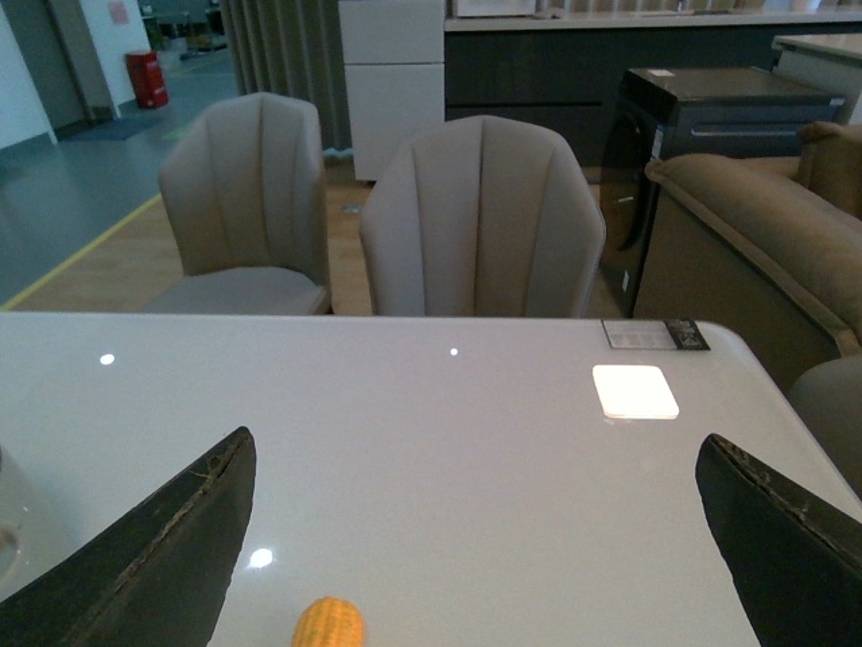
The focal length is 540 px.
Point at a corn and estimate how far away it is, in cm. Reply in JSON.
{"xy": [330, 624], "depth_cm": 37.3}
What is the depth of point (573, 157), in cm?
99.3
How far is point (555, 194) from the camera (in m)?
0.986
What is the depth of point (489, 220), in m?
1.027
